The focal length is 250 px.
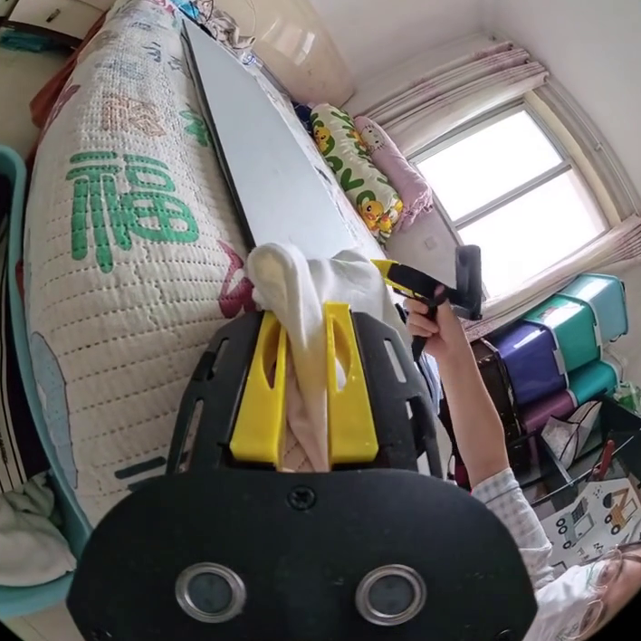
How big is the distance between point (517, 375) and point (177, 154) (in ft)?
9.237

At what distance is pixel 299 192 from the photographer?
706 millimetres

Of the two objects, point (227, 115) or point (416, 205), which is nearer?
point (227, 115)

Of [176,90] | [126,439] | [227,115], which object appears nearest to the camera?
[126,439]

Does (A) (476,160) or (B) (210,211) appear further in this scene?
(A) (476,160)

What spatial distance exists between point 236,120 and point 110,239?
586 millimetres

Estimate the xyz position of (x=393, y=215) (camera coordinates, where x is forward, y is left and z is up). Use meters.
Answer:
(2.465, -0.780, 1.091)

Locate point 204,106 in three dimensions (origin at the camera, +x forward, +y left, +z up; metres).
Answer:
(0.431, 0.278, 0.511)

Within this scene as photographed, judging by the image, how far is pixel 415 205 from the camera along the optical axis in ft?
8.164

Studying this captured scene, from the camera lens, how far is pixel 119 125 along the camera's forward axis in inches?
8.45

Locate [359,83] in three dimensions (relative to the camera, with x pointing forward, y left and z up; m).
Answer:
(2.775, -0.660, 3.555)

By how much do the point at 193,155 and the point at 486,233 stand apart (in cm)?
372.5

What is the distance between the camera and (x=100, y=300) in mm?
158

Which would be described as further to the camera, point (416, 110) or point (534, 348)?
point (416, 110)

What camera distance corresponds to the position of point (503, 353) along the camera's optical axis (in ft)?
6.896

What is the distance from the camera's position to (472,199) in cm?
297.5

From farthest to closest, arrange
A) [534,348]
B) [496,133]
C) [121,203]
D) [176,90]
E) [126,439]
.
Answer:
[496,133]
[534,348]
[176,90]
[121,203]
[126,439]

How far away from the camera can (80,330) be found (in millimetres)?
140

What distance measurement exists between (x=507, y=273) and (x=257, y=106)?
3458 millimetres

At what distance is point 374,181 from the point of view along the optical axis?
87.13 inches

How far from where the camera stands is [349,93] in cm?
287.5

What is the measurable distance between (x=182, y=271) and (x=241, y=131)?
52.5 centimetres

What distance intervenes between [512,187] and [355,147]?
2431 mm
